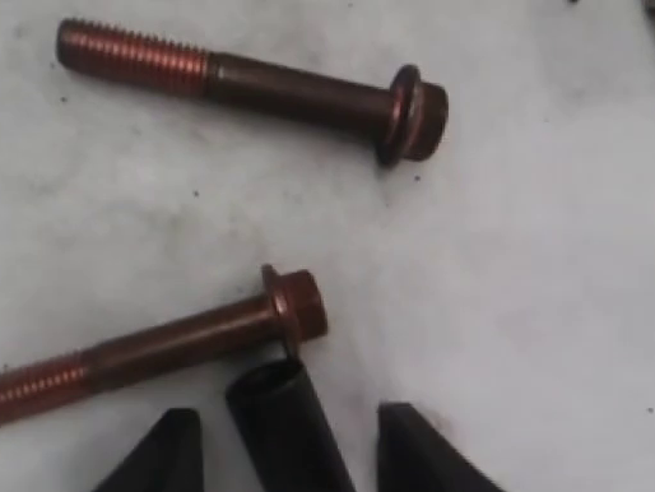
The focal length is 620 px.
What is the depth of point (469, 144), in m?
0.146
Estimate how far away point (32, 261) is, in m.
0.130
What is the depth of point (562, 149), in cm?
15.0
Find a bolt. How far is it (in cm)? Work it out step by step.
Pixel: (404, 117)
Endpoints: (79, 72), (445, 122)
Apparent span = sqrt((445 - 79)^2 + (122 - 72)^2) = 369 px
Real span: about 7.2 cm
Depth = focal length * real span / apparent span = 620 * 7.2 / 369 = 12.1 cm
